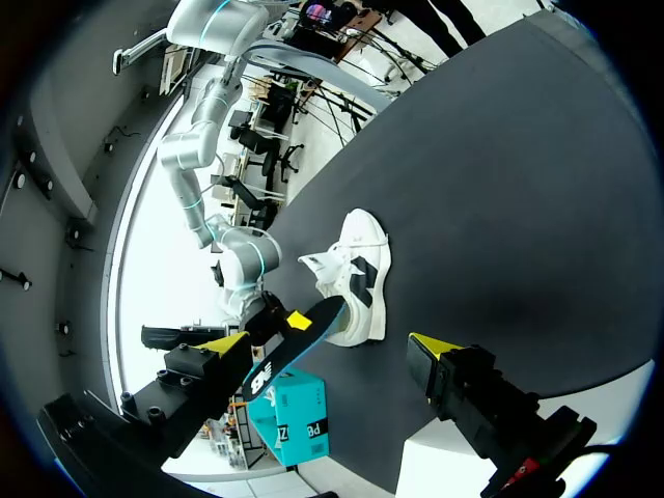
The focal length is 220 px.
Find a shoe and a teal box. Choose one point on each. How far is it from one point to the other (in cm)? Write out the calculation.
Shoe: at (351, 272), depth ≈ 40.7 cm
Teal box: at (292, 425), depth ≈ 46.3 cm
Gap in the image plane ≈ 46.3 cm
Depth gap = 46.3 - 40.7 = 5.6 cm
Straight-line distance = sqrt(gap in the image plane^2 + depth gap^2) = sqrt(46.3^2 + 5.6^2) = 46.6 cm
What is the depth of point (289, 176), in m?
3.271
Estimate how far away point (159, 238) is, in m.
2.636
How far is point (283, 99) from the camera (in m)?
2.983
